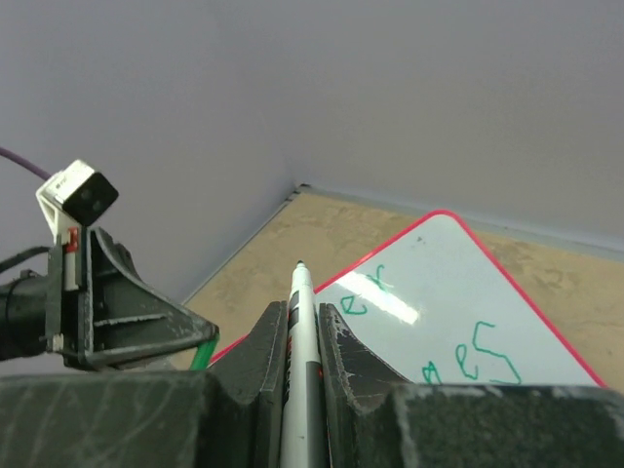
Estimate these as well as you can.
[request] In this picture, how far from the camera is the spot at pixel (0, 313) (cm)? Just the number.
[reply] 29.0
[request] For this image, determine the depth of the spot at pixel (424, 301). I need it in cm. Just the number.
[reply] 45.8
[request] In the actual world, the spot at pixel (234, 295) is how far from the spot at pixel (98, 343) (cm)? Just the number.
[reply] 54.0
[request] Where along the depth axis is the spot at pixel (593, 24), counting from the camera (cm)? Just the number.
[reply] 43.7
[request] What is the depth value of the spot at pixel (509, 157) (cm)? Just the number.
[reply] 61.3
[request] Can you tell how far the spot at pixel (98, 343) is from the camera (cm)? Just the number.
[reply] 28.5
[request] Say how far the spot at pixel (509, 157) is from the spot at pixel (35, 435). I need it in cm. Just the number.
[reply] 66.9
[request] The spot at pixel (234, 295) or the spot at pixel (35, 435): which one is nearer the camera?
[reply] spot at pixel (35, 435)
